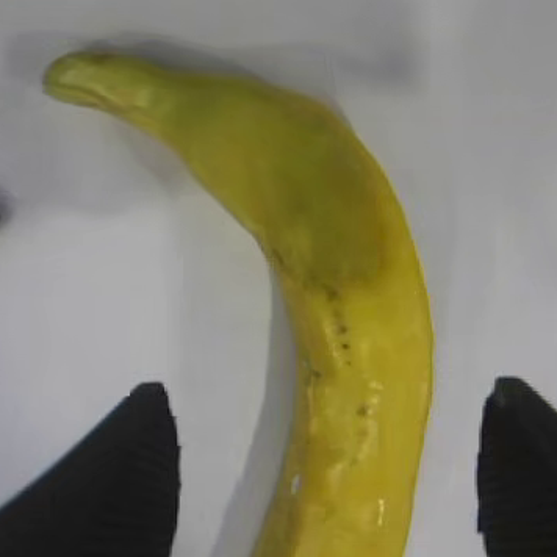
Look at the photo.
Ignoring sideways offset, the banana at column 346, row 319 is ahead of the fingertips along the tool axis by 4.6cm.
